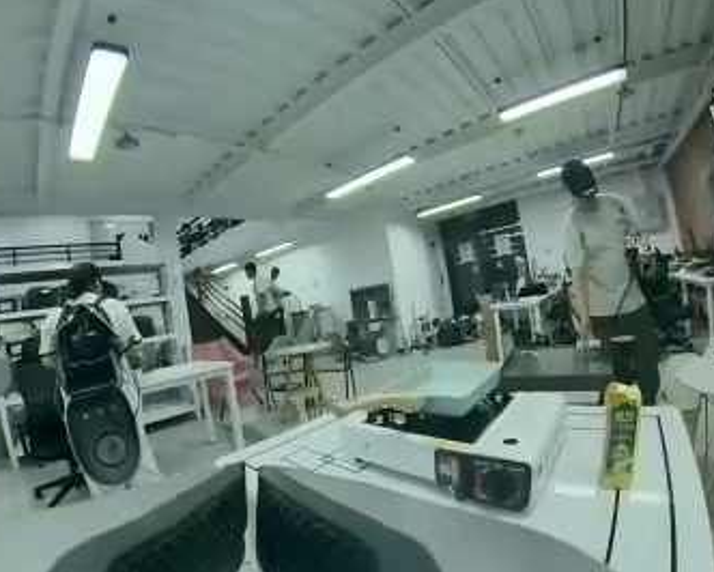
Q: Taking the point at (125, 99) as the closer one, how much farther is the point at (407, 102)? Round it.
A: My estimate is 126 cm.
Q: What's the depth of the point at (297, 145) in this frame? Round it.
A: 365 cm.
Q: Can you tell how far the point at (18, 310) is from the camera? Round it.
A: Roughly 202 cm from the viewpoint.
Q: Could you estimate how far the point at (465, 33) is from the camera? Round it.
A: Somewhere near 235 cm.
Q: Distance of the point at (82, 50) from the lens? Round it.
A: Maybe 136 cm.
Q: Would you say the point at (183, 99) lies more than 130 cm from where the camera is?
A: Yes.
